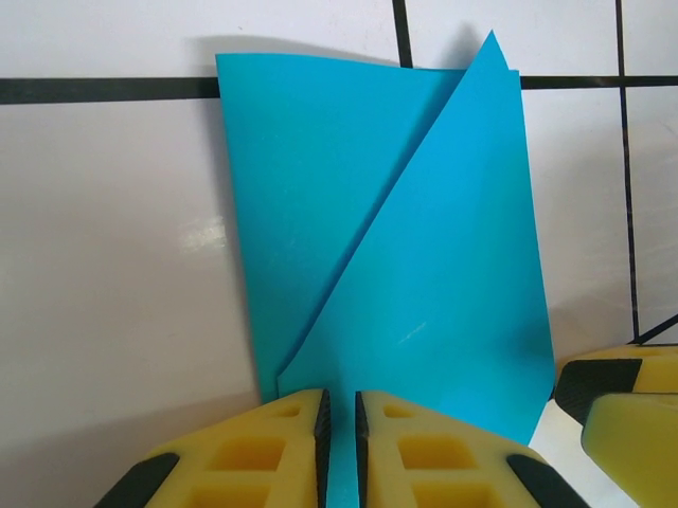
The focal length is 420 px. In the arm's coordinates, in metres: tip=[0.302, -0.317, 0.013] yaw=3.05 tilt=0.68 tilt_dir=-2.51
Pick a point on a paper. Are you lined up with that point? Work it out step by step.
Paper: pixel (424, 266)
Where the gripper would land if lowered vertically: (335, 404)
Gap right in the picture ~ 0.025 m
Gap up in the picture ~ 0.030 m
Picture right, in the arm's axes = (cos(yaw), sin(yaw)) = (cos(3.05), sin(3.05)) = (-0.996, 0.091)
Picture up, in the arm's axes = (-sin(yaw), cos(yaw)) = (-0.091, -0.996)
Move = gap right * picture right + gap up * picture up = 0.025 * (-0.996, 0.091) + 0.030 * (-0.091, -0.996) = (-0.028, -0.028) m
Goal = tip + move = (0.302, -0.317) + (-0.028, -0.028) = (0.274, -0.345) m
Length of the move = sqrt((-0.028)**2 + (-0.028)**2) = 0.040 m
Lined up (within 0.02 m)? 0.040 >= 0.02, so no
